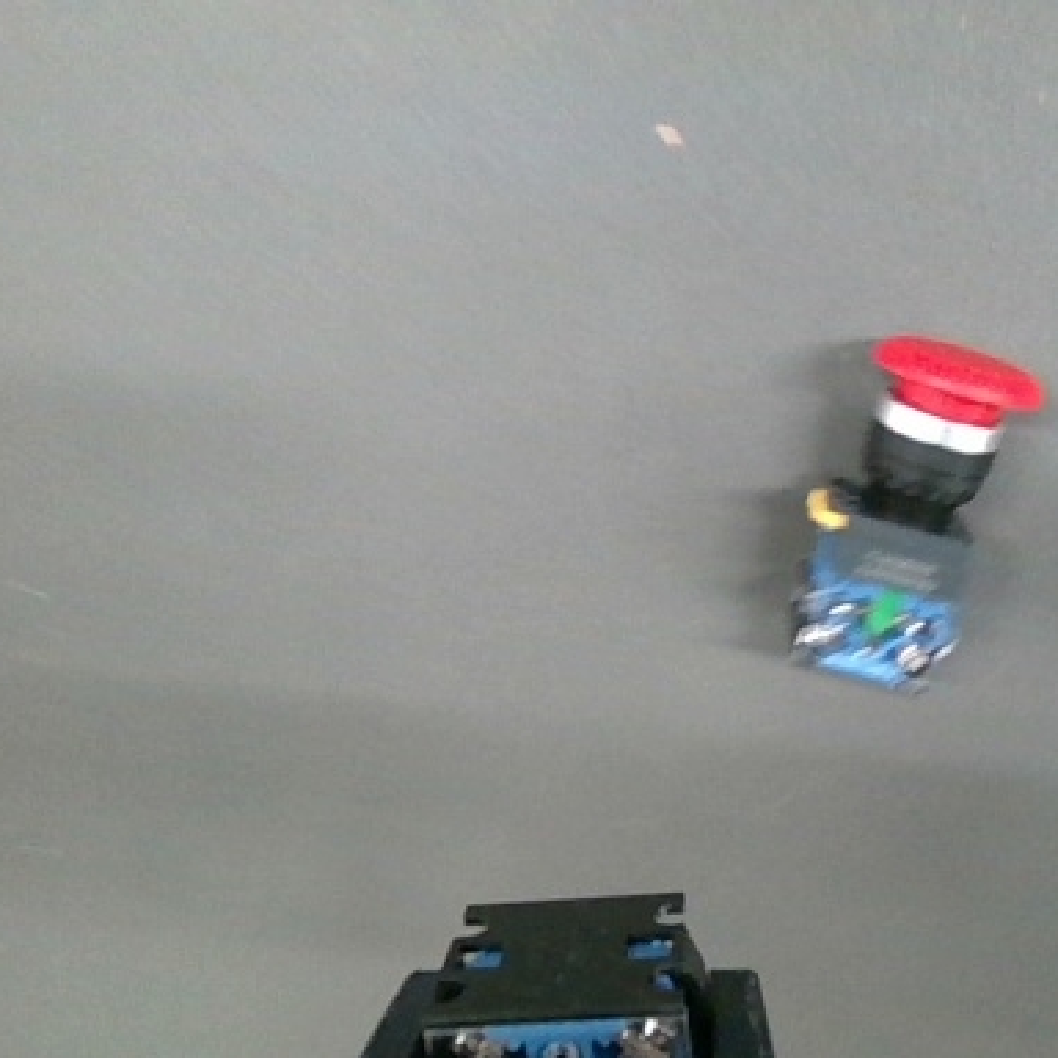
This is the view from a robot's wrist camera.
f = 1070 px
**How far away does the red-capped button sit from the point where this was shot? Use cm.**
Approx. 22.3 centimeters.

**what length is the red-capped button
Use cm.**
Approx. 3.5 centimeters.

